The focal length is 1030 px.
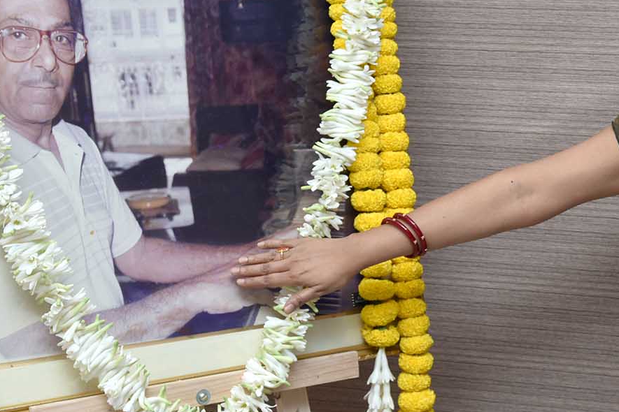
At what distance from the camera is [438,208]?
1496 mm

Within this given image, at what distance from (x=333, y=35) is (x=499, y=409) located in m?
0.78

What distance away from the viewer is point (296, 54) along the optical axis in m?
1.49

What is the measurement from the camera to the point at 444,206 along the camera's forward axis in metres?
1.50

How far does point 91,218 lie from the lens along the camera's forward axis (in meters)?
1.39

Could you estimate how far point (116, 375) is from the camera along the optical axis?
1354 mm

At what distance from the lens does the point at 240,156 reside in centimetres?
147

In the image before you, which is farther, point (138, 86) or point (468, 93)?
point (468, 93)

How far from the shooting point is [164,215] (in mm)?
1431

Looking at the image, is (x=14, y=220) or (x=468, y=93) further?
(x=468, y=93)

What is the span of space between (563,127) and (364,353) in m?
0.53

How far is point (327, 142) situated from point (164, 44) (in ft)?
0.85

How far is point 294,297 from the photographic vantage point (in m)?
1.45

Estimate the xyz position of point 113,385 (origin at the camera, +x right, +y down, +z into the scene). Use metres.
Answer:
(-0.24, 0.23, 1.35)

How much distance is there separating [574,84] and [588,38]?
8 centimetres

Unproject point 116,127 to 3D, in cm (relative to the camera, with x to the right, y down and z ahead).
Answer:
(-25, -10, 140)

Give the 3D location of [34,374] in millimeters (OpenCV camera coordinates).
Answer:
(-341, 211, 1354)

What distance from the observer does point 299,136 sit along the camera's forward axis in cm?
151

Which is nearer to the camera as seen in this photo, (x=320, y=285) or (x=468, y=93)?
(x=320, y=285)

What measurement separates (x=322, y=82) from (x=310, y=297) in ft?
1.03

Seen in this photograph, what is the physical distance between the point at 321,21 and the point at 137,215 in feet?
1.25
